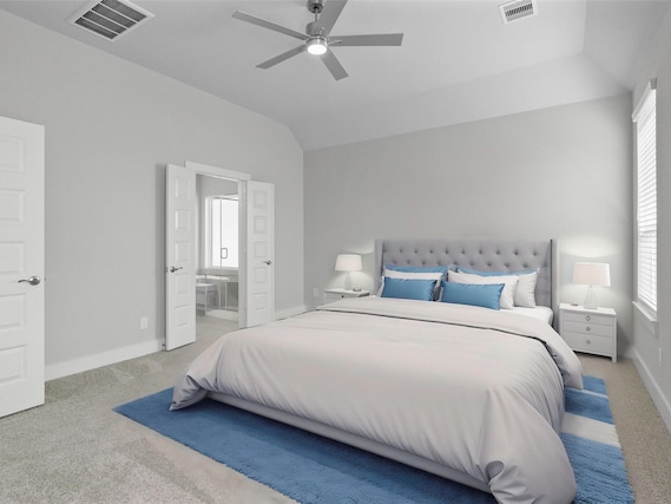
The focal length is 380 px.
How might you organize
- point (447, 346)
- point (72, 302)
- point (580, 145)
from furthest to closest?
1. point (580, 145)
2. point (72, 302)
3. point (447, 346)

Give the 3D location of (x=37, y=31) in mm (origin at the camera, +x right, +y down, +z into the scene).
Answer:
(-2437, -1800, 3083)

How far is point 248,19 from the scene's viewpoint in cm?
245

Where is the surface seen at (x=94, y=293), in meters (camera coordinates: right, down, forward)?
(-2.22, 0.38, 3.50)

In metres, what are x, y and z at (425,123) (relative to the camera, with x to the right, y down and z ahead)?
(1.12, -1.62, 4.86)

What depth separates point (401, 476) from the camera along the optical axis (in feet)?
6.24

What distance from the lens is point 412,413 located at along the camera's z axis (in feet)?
5.97

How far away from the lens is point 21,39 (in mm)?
2992

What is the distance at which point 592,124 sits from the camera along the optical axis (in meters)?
3.95

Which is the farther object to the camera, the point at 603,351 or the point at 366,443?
the point at 603,351

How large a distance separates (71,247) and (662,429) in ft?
14.9

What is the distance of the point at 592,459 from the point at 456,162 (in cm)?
347

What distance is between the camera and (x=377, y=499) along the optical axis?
172 centimetres

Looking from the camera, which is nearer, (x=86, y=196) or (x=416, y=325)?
(x=416, y=325)

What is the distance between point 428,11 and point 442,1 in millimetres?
129

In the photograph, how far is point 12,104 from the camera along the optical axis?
9.70 ft

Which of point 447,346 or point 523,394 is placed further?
point 447,346

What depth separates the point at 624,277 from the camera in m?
3.85

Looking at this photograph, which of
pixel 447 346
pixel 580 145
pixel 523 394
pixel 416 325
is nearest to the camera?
pixel 523 394

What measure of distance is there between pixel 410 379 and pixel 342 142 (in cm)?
433

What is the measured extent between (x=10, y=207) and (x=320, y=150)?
405 centimetres

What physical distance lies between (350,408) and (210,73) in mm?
3635

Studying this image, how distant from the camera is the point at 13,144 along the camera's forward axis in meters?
2.56
